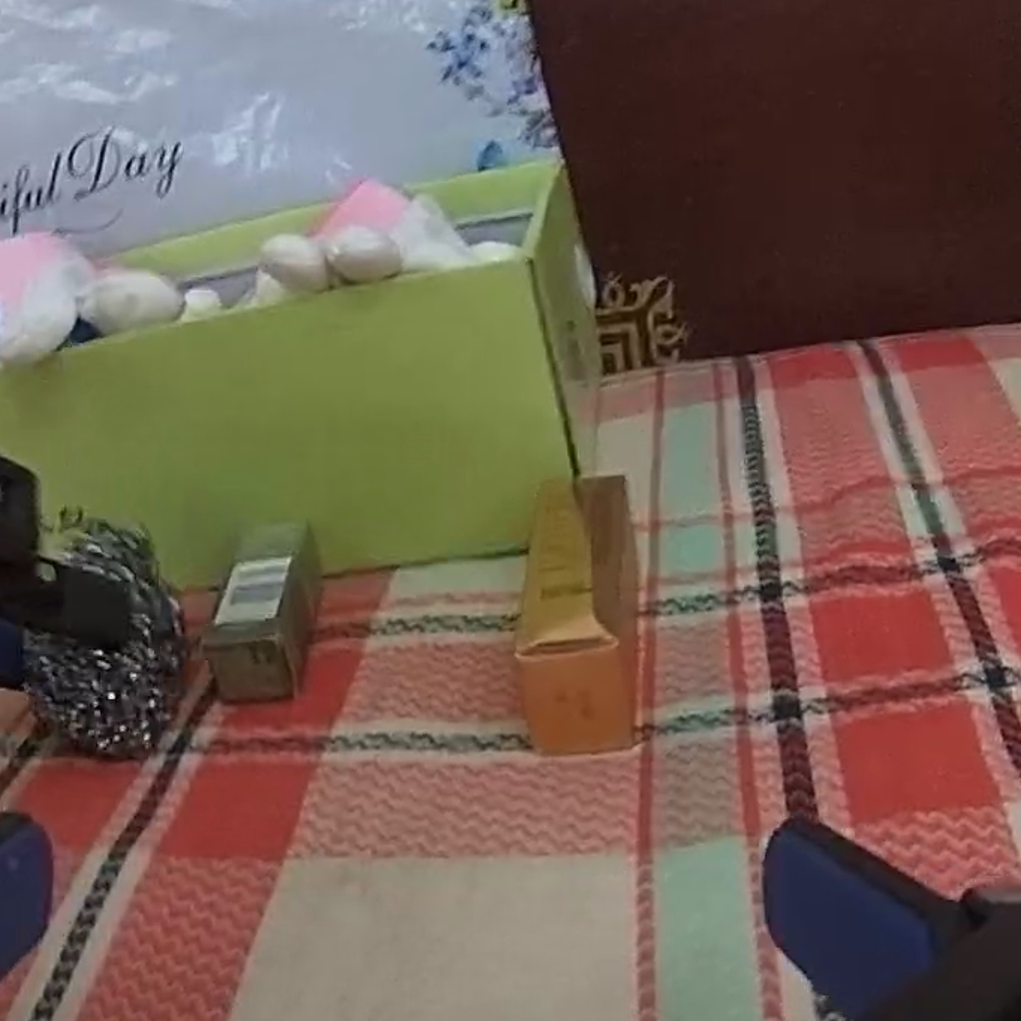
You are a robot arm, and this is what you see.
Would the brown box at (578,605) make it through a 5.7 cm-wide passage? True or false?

True

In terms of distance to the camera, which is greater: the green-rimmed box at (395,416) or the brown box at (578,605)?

I'd go with the green-rimmed box.

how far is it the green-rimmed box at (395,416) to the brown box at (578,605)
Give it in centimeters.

Best guess: 9.2 cm.

